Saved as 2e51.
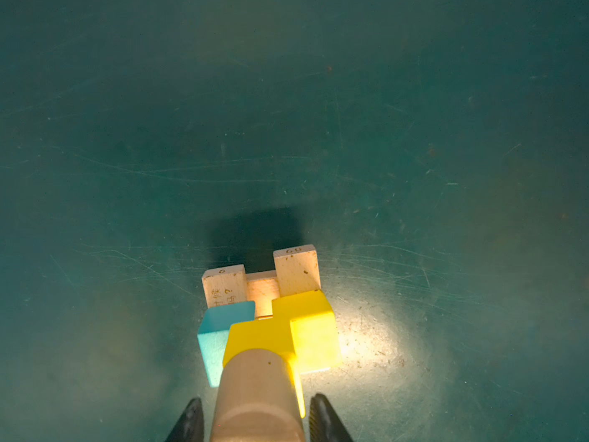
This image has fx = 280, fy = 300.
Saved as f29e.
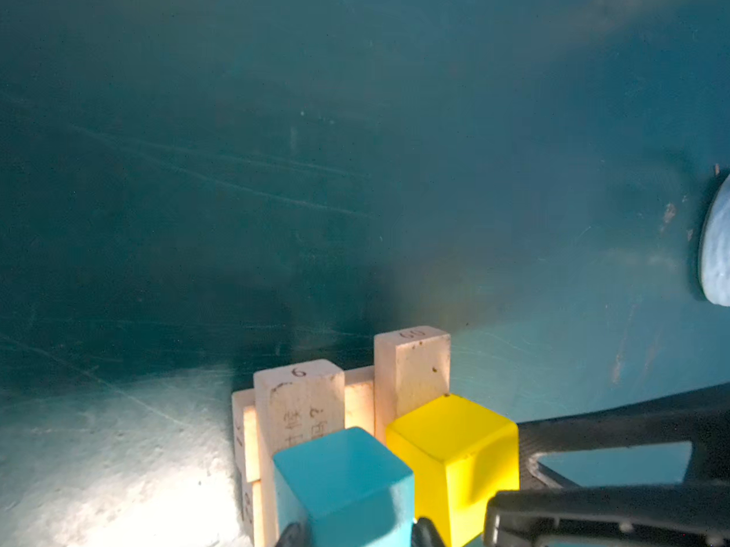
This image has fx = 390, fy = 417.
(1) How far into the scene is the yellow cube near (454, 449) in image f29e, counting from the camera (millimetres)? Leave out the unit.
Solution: 113
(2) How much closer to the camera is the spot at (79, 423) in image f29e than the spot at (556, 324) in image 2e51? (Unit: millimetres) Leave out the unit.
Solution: 117
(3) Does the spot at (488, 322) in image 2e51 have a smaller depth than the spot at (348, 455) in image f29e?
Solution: No
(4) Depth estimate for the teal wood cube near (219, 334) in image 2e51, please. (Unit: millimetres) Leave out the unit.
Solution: 134
